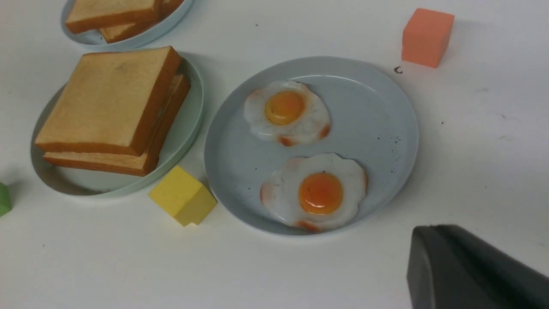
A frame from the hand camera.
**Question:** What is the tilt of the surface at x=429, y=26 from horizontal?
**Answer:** 1°

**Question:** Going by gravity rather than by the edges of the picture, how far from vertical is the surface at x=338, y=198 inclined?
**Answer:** 74°

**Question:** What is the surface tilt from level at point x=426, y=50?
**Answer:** 90°

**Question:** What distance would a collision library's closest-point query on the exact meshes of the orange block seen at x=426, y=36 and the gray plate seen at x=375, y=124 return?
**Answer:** 3 cm

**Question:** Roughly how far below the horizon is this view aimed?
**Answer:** 56°

